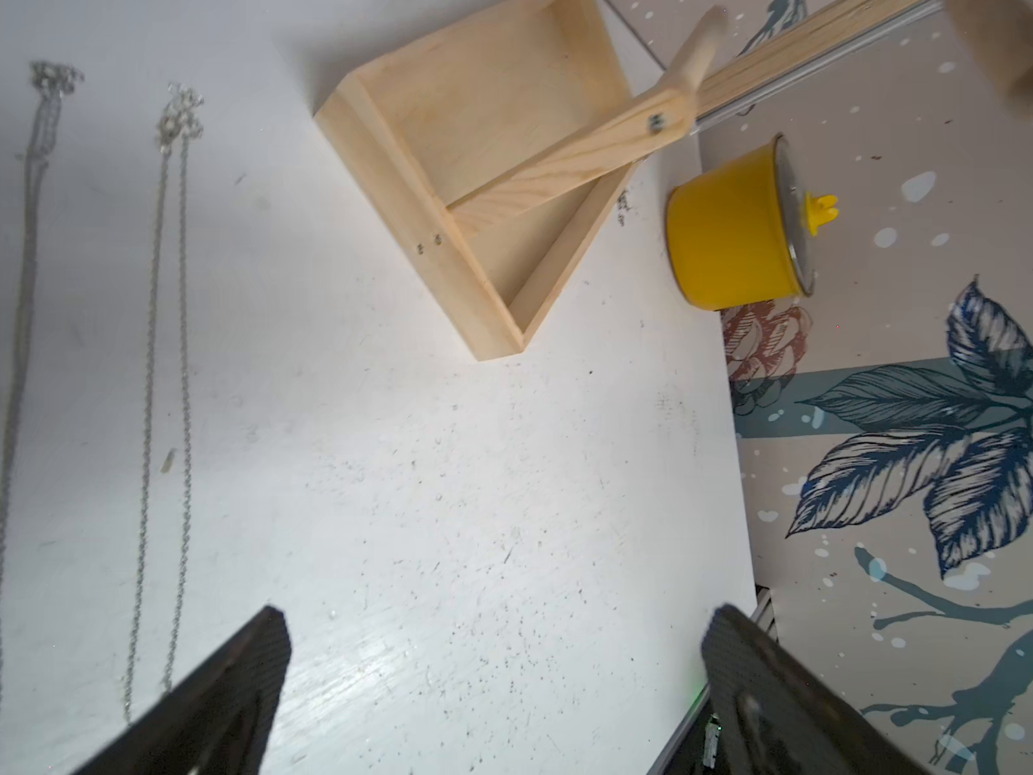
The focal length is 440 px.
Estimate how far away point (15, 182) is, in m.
0.137
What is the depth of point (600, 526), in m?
0.354
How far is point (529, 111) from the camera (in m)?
0.344
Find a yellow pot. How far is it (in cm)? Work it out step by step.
Location: (746, 219)
Endpoints: (719, 168), (786, 295)
Apparent span = √((786 - 719)² + (295 - 168)²) = 144 px
Physical span ≈ 15.3 cm
Depth = focal length × physical span / apparent span = 440 × 15.3 / 144 = 46.8 cm
